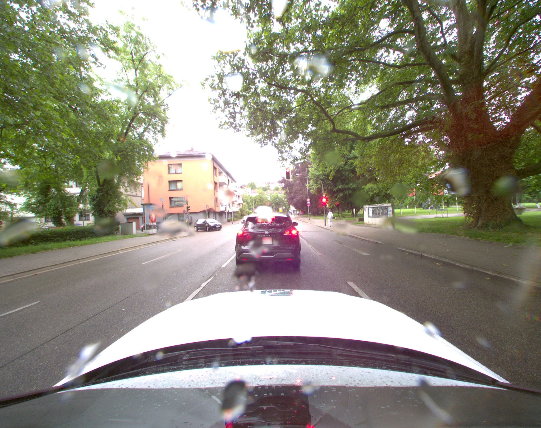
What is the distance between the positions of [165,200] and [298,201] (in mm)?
32015

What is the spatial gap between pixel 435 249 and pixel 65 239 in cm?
2133

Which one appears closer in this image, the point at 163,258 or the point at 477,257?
the point at 477,257

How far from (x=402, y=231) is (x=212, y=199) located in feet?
95.0

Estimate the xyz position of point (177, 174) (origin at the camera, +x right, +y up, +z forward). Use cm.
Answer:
(-1604, 623, 3371)

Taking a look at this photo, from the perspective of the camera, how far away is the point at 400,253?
748 cm

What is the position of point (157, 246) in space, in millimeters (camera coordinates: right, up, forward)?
(-6849, -1960, 11863)

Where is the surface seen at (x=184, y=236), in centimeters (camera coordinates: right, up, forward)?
(-766, -198, 1727)

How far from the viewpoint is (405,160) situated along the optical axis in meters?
17.2

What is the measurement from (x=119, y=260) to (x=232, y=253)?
15.3 feet

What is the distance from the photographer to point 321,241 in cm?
1106

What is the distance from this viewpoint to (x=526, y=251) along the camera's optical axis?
591 centimetres

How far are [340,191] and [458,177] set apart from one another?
24.2 metres

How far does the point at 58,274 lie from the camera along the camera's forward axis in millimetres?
6414

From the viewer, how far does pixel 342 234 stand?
1490 cm

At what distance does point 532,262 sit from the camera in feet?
16.2

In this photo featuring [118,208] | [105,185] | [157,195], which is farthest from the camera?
[157,195]

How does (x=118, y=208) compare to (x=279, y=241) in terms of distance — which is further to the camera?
(x=118, y=208)

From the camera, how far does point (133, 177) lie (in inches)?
634

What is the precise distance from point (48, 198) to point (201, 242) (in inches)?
634

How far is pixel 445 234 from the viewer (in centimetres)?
954

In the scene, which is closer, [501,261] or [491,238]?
[501,261]

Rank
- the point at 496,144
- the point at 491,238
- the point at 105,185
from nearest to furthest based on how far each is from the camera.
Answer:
the point at 491,238 → the point at 496,144 → the point at 105,185
